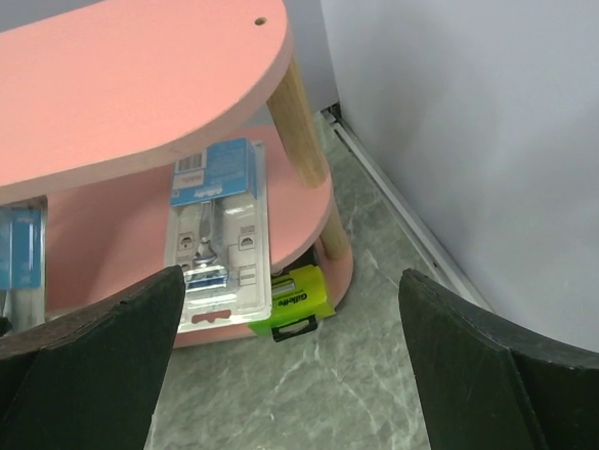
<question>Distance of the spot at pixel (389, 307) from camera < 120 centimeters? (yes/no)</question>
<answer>Yes.</answer>
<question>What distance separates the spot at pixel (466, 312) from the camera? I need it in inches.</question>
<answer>3.9</answer>
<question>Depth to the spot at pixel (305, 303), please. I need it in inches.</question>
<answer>17.8</answer>
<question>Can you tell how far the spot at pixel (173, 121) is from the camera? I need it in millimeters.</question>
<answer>226</answer>
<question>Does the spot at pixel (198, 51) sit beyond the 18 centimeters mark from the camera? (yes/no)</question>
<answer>Yes.</answer>
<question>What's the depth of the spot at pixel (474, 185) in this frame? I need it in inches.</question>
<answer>16.2</answer>
